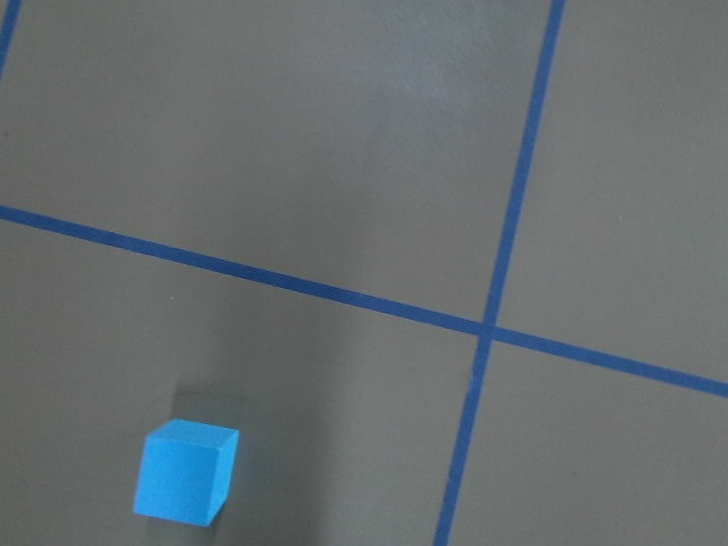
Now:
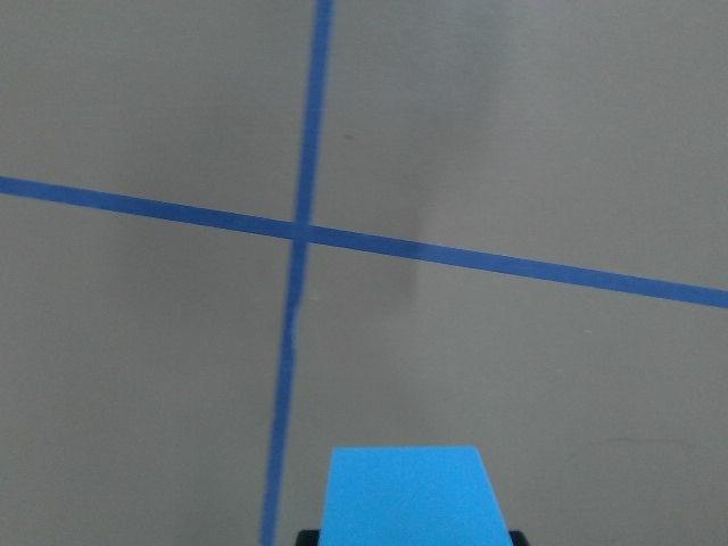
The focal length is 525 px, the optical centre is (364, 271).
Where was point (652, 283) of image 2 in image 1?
[222, 263]
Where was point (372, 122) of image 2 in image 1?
[21, 125]
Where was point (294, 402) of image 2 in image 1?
out of view
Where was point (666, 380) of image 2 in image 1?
[232, 343]
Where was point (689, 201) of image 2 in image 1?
[251, 202]
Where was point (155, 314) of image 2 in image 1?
out of view
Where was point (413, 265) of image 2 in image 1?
[40, 234]
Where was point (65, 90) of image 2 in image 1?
out of view
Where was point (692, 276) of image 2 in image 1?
[253, 260]
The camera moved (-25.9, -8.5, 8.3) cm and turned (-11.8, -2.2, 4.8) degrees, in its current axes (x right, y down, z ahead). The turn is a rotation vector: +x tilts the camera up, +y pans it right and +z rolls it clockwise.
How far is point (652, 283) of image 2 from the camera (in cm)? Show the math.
In image 1: (222, 263)
Lens distortion: small
Without the rotation = (222, 263) rotated by (11.8, 2.2, -4.8) degrees = (236, 165)
Parallax in x = 236 - 652 = -416 px
Pixels from centre = 236 - 364 = -128 px
Depth = (focal length · move right - pixels from centre · move ahead) / parallax = (525 · (-25.9) - (-128) · 8.3) / (-416) = (-13597.5 - (-1062.4)) / (-416) = -12535.1 / (-416) = 30.1 cm
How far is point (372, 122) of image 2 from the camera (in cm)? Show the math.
In image 1: (21, 125)
Lens distortion: small
Without the rotation = (21, 125) rotated by (11.8, 2.2, -4.8) degrees = (8, 36)
Parallax in x = 8 - 372 = -364 px
Pixels from centre = 8 - 364 = -356 px
Depth = (focal length · move right - pixels from centre · move ahead) / parallax = (525 · (-25.9) - (-356) · 8.3) / (-364) = (-13597.5 - (-2954.8)) / (-364) = -10642.7 / (-364) = 29.2 cm
